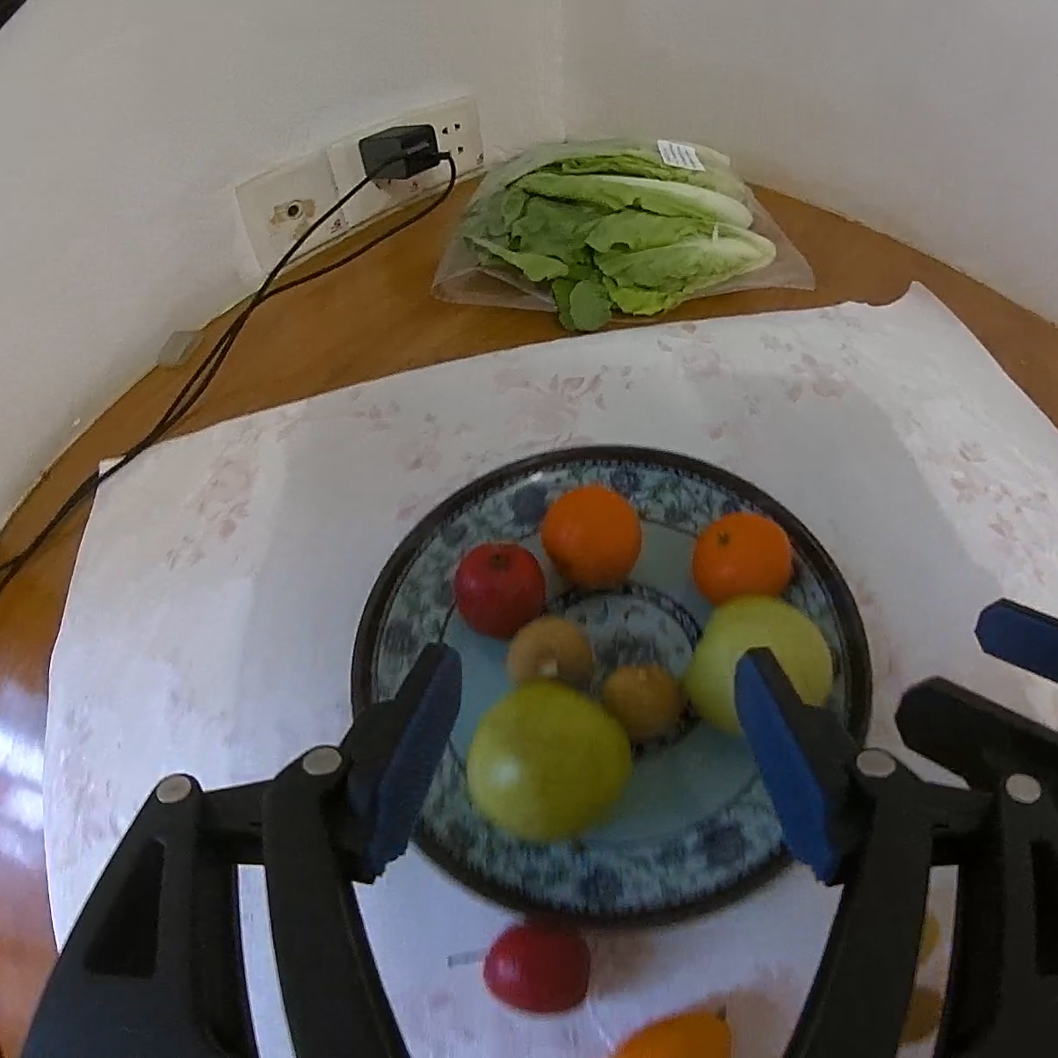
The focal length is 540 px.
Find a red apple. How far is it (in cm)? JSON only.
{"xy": [496, 583], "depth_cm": 16.9}
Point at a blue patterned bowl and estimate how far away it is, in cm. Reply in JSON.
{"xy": [692, 837], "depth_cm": 14.5}
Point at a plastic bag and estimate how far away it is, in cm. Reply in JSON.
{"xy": [687, 242], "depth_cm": 30.4}
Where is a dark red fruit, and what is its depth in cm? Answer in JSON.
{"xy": [536, 968], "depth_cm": 10.4}
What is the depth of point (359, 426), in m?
0.259
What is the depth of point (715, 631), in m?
0.150
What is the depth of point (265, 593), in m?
0.198
